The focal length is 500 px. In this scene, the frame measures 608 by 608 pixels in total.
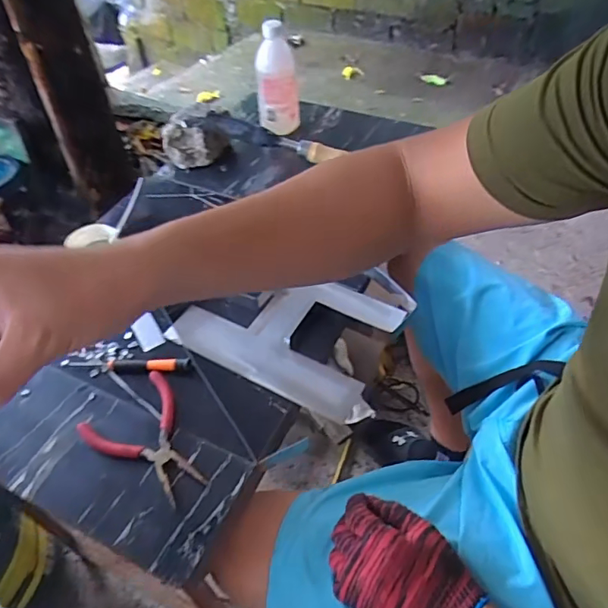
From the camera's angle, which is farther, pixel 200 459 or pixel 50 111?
pixel 50 111

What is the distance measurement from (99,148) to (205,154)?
0.782 m

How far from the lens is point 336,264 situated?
407 millimetres

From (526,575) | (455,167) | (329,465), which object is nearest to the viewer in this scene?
(455,167)

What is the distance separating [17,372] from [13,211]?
115.4cm

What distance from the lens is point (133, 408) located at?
0.557 meters

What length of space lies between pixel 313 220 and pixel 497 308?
0.430 metres

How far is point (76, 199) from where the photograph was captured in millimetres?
1398

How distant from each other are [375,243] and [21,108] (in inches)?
47.34

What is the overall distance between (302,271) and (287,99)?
67.7 centimetres

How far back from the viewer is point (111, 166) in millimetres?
1524

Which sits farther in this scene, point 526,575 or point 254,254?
point 526,575

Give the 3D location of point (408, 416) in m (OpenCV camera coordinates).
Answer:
(0.250, 0.268, 1.190)

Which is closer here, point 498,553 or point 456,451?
point 498,553

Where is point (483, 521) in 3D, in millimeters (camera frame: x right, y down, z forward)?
(189, 229, 526)

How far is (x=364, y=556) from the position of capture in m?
0.461

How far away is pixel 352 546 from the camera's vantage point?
1.539ft

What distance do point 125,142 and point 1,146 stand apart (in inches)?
18.01

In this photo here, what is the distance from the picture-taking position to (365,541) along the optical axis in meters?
0.463

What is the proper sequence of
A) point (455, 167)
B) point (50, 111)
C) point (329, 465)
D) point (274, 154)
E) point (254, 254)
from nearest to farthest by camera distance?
point (254, 254)
point (455, 167)
point (274, 154)
point (329, 465)
point (50, 111)

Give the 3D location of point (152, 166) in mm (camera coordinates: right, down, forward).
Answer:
(-511, -463, 1681)

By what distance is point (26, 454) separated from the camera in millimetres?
527

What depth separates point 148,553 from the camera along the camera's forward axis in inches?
17.90
